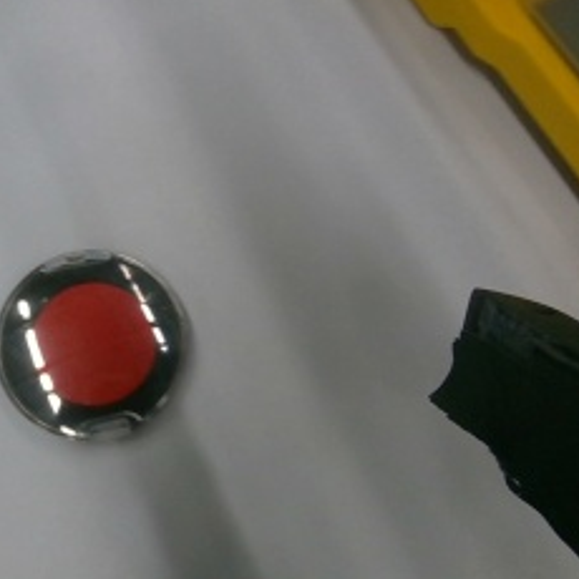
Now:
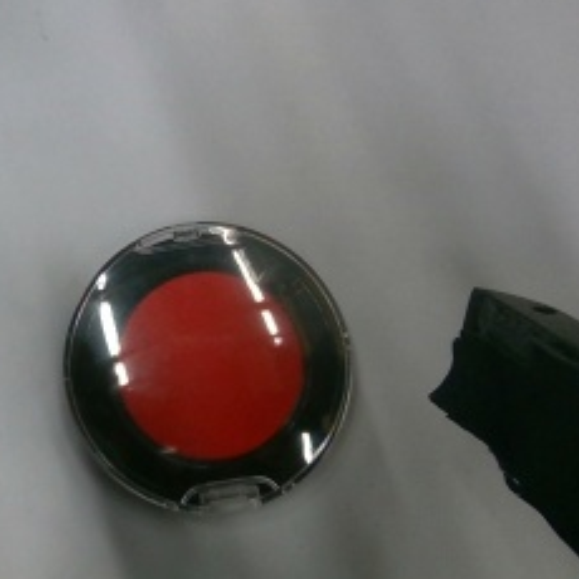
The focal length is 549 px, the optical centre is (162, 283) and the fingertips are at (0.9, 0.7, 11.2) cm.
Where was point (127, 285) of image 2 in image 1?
[35, 296]
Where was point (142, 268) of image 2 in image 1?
[45, 282]
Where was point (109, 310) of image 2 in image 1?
[24, 313]
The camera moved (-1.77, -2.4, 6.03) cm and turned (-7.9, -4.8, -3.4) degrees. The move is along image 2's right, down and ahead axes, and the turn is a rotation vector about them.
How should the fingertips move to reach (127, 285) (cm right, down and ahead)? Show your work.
Same point in image 1: (35, 296)
Lens distortion: small
With the camera's turn undone = (35, 296) rotated by (7.9, 4.8, 3.4) degrees = (84, 214)
Shift in y = 214 - 285 = -71 px
Pixels from centre = 214 - 283 = -69 px
Depth = (focal length * move down - pixels from centre * move ahead) / shift = (549 * (-2.4) - (-69) * 6.03) / (-71) = (-1317.6 - (-416.07)) / (-71) = -901.53 / (-71) = 12.7 cm
Right of the camera = (x - centre x) * depth / focal length = (127 - 162) * 12.7 / 549 = -0.8 cm
Down from the camera = (y - centre y) * depth / focal length = (285 - 283) * 12.7 / 549 = 0.0 cm
From the fingertips = (right, down, depth) - fingertips = (-0.8, 0.0, 12.7) - (0.9, 0.7, 11.2) = (-1.7, -0.7, 1.5) cm
Between the fingers? no
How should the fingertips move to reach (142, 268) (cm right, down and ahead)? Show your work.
Same point in image 1: (45, 282)
Lens distortion: small
With the camera's turn undone = (45, 282) rotated by (7.9, 4.8, 3.4) degrees = (94, 201)
Shift in y = 201 - 268 = -67 px
Pixels from centre = 201 - 283 = -82 px
Depth = (focal length * move down - pixels from centre * move ahead) / shift = (549 * (-2.4) - (-82) * 6.03) / (-67) = (-1317.6 - (-494.46)) / (-67) = -823.14 / (-67) = 12.3 cm
Right of the camera = (x - centre x) * depth / focal length = (142 - 162) * 12.3 / 549 = -0.4 cm
Down from the camera = (y - centre y) * depth / focal length = (268 - 283) * 12.3 / 549 = -0.3 cm
From the fingertips = (right, down, depth) - fingertips = (-0.4, -0.3, 12.3) - (0.9, 0.7, 11.2) = (-1.3, -1.0, 1.1) cm
Between the fingers? maybe
